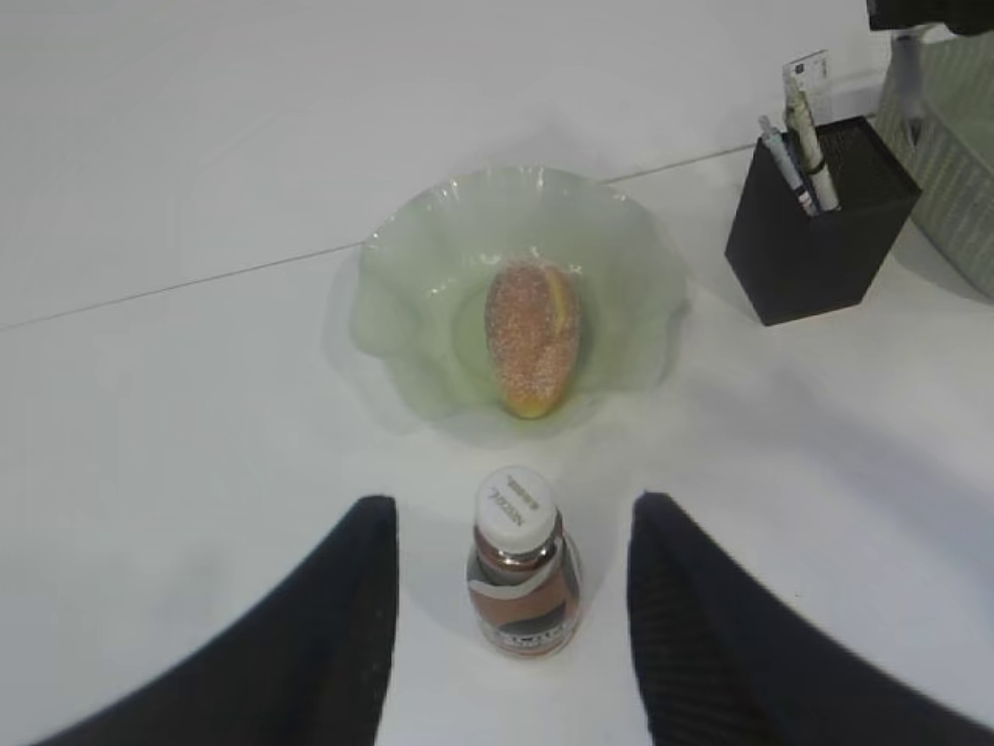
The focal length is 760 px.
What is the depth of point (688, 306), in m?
0.548
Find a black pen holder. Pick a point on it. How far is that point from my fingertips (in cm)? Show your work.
Where the fingertips would meet: pixel (512, 548), depth ~ 12.0 cm
Black pen holder: pixel (799, 264), depth ~ 48.1 cm
Forward = object depth - fingertip depth = 48.1 - 12.0 = 36.1 cm
Right of the fingertips ~ 18.6 cm
Down from the fingertips ~ -8.3 cm
Distance = sqrt(forward**2 + right**2 + down**2) = sqrt(36.1**2 + 18.6**2 + (-8.3)**2) = 41.4 cm
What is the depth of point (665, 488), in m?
0.473
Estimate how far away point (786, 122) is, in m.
0.478
